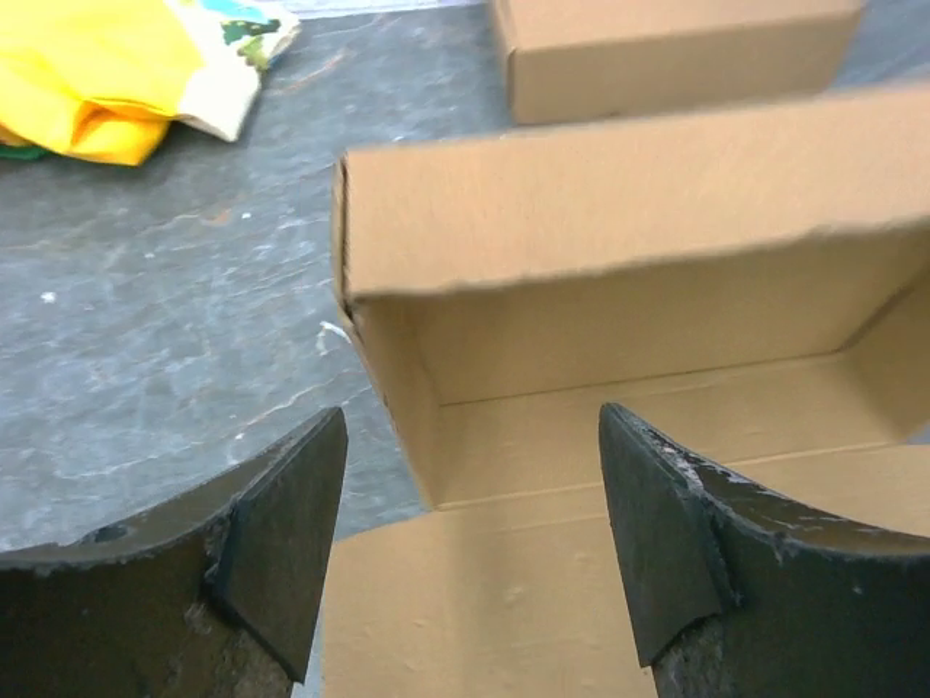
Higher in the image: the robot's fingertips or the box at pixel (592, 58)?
The box at pixel (592, 58) is higher in the image.
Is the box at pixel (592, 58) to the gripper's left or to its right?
To bring the tool in line with the box at pixel (592, 58), nudge it right.
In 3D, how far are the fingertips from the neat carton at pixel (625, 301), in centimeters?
The neat carton at pixel (625, 301) sits 13 centimetres from the gripper's fingertips.
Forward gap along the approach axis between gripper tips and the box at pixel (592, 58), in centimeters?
Measured along the approach axis, the fingertips are short of the box at pixel (592, 58) by 34 centimetres.
